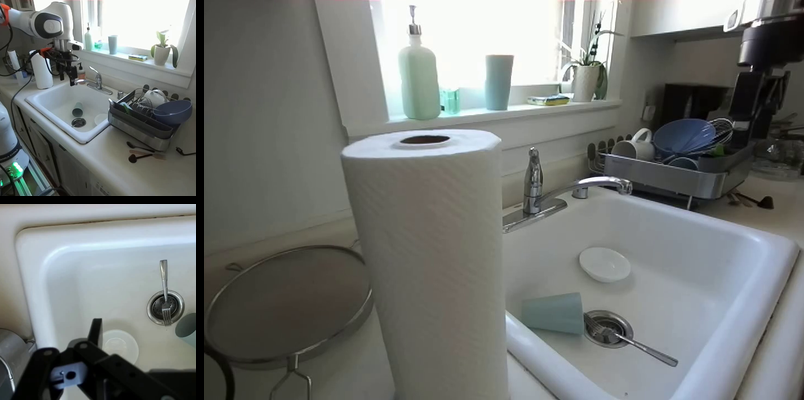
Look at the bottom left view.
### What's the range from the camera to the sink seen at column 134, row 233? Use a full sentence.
The estimated depth of the sink seen at column 134, row 233 from the camera is 13.6 in.

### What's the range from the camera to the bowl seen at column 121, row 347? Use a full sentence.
The estimated depth of the bowl seen at column 121, row 347 from the camera is 23.8 in.

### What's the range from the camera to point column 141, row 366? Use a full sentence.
The estimated depth of point column 141, row 366 from the camera is 24.8 in.

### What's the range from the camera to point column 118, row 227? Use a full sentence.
The estimated depth of point column 118, row 227 from the camera is 13.7 in.

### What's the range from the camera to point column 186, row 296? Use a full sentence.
The estimated depth of point column 186, row 296 from the camera is 21.9 in.

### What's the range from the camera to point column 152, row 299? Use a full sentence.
The estimated depth of point column 152, row 299 from the camera is 22.4 in.

